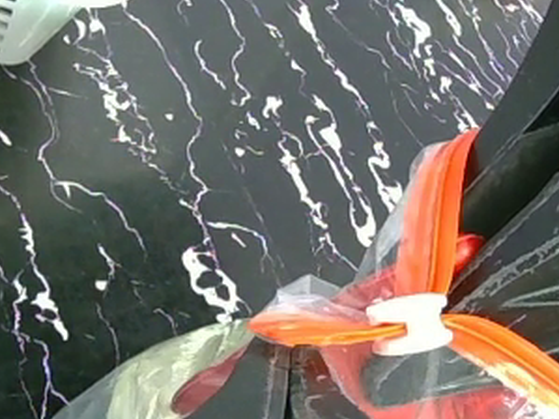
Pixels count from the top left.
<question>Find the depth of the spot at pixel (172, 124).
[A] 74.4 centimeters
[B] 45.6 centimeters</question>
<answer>B</answer>
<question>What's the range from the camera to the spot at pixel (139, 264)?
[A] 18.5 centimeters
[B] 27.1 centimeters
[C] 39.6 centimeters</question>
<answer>C</answer>
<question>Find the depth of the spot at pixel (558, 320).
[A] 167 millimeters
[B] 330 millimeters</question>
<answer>A</answer>
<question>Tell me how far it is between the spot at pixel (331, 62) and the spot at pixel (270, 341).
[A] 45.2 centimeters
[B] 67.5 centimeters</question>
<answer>A</answer>
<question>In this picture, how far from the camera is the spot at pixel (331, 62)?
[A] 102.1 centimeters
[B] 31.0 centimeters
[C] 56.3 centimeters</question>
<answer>C</answer>
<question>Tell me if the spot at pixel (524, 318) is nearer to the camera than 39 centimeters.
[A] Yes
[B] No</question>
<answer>A</answer>
